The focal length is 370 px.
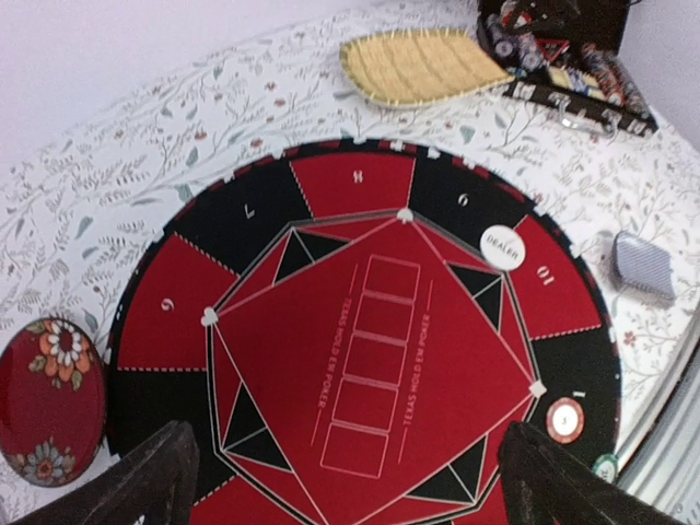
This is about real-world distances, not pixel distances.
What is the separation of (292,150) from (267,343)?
21.0cm

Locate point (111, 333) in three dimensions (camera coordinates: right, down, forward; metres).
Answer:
(-0.216, 0.069, 0.290)

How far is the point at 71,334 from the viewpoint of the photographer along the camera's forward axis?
10.79 inches

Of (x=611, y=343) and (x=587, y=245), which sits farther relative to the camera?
(x=587, y=245)

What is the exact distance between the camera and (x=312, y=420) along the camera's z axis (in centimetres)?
26.6

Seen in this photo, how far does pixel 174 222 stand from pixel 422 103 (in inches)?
11.60

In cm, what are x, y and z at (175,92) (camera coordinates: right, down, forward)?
(-23.8, -22.9, 44.6)

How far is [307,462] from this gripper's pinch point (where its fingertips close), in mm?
190

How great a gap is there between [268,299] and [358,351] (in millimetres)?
88

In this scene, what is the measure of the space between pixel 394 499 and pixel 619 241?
1.095 feet

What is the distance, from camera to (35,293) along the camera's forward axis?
0.30 m

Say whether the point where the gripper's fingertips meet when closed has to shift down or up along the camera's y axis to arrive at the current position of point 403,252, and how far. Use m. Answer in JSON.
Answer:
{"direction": "up", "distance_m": 0.057}

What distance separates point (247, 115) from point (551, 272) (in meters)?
0.38

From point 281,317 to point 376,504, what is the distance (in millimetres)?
169

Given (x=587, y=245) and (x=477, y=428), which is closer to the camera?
(x=477, y=428)

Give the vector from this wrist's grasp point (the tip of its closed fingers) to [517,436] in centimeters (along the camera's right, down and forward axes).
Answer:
(4.5, -0.5, -1.0)

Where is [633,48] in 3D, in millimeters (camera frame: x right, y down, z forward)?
(569, -414, 506)

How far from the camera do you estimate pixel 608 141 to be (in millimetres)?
434

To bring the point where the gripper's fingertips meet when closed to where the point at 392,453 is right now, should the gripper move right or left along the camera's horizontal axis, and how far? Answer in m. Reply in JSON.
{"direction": "right", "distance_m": 0.034}

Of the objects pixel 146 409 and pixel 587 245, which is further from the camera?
pixel 587 245

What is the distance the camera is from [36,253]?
0.33 metres

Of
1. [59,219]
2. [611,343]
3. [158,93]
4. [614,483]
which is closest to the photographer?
[614,483]

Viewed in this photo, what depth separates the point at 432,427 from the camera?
265mm

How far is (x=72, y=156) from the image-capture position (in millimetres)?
393

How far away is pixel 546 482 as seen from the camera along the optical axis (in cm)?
6.6

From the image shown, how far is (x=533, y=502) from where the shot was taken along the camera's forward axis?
75mm

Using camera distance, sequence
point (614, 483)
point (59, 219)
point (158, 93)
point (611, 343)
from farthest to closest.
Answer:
point (158, 93), point (59, 219), point (611, 343), point (614, 483)
